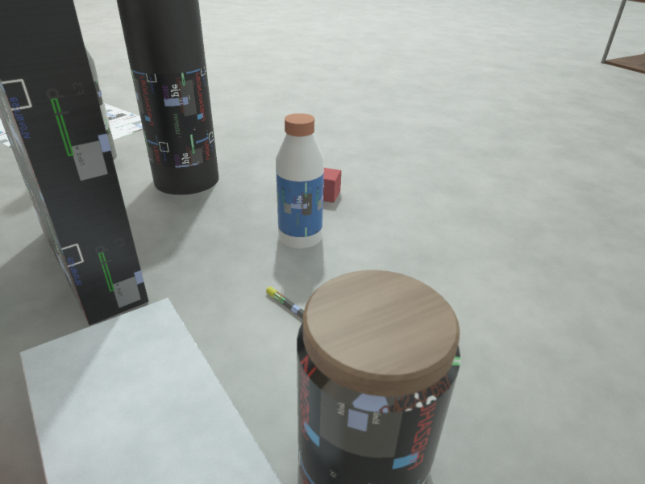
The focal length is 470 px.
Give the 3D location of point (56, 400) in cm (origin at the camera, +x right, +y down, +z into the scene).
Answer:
(-18.4, 10.9, 32.5)

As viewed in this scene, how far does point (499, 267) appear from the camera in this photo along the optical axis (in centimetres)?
50.6

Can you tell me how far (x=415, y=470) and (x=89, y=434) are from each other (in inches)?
8.12

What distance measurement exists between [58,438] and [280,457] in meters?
0.144

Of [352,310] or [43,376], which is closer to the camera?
[352,310]

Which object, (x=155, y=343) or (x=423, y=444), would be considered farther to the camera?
(x=155, y=343)

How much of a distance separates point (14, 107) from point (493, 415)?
0.399m

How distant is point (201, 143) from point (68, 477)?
41.3 centimetres

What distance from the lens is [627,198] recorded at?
2.100 ft

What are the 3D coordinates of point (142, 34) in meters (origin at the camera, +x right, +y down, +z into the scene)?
(-0.195, -0.225, 0.510)

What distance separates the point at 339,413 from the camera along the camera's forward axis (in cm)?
23.0

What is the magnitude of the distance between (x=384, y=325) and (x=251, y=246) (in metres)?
0.312

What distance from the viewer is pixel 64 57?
31.4cm

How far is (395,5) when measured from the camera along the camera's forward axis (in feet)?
6.595

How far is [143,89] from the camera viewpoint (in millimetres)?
548

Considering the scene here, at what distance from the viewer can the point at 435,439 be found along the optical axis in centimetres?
25.7

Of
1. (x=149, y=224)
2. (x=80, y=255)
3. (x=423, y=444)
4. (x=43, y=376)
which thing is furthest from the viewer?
(x=149, y=224)

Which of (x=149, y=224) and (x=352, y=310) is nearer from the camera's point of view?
(x=352, y=310)

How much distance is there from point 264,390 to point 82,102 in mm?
250

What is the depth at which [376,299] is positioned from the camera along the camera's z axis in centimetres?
25.5

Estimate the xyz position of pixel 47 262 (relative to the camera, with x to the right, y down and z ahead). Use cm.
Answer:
(-29.0, 2.2, 49.6)

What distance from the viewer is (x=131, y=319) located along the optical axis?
1.283 feet

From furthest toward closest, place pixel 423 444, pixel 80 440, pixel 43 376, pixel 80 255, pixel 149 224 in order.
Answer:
pixel 149 224, pixel 80 255, pixel 43 376, pixel 80 440, pixel 423 444
